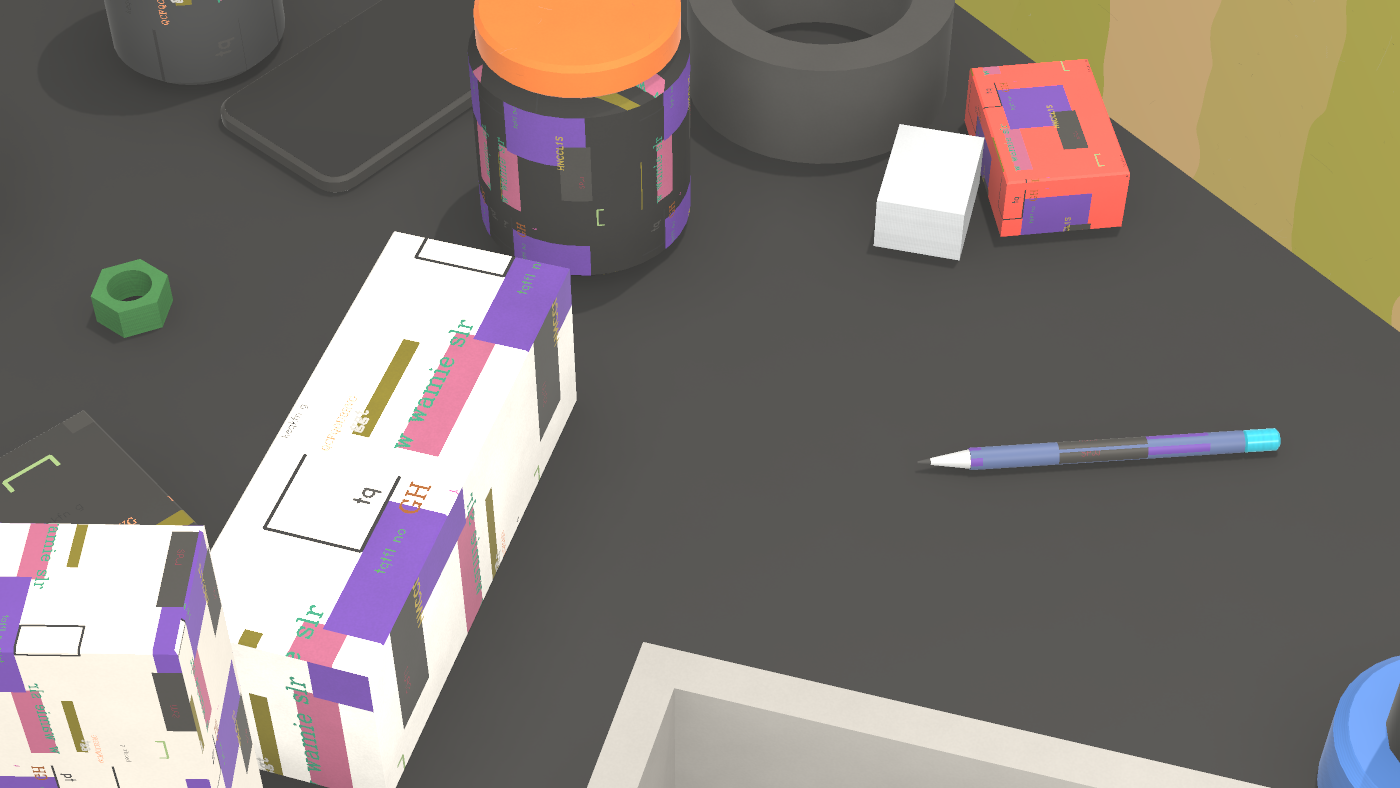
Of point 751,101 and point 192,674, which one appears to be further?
point 751,101

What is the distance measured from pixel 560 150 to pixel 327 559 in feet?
0.670

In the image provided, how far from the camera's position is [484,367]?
82.2 cm

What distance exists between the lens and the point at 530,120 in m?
0.891

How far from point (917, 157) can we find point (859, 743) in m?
0.317

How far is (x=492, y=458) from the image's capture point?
0.814 meters

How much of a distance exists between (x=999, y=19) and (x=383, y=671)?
759 millimetres

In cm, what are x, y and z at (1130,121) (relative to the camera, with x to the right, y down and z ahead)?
(23.5, -14.8, 133.8)

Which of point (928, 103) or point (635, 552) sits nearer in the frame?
point (635, 552)

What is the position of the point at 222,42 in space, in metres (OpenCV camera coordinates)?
(-0.197, -0.145, 1.012)

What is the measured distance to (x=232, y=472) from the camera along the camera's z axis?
88.1cm

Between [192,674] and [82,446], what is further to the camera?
[82,446]

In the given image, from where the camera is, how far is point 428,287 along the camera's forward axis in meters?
0.849

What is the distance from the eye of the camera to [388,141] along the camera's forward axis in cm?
99.3

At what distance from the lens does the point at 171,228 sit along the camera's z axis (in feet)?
3.181

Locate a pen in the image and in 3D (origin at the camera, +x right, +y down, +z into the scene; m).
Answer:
[1110,449], at (0.147, 0.020, 0.879)

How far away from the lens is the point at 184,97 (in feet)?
3.363

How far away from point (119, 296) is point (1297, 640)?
1.491ft
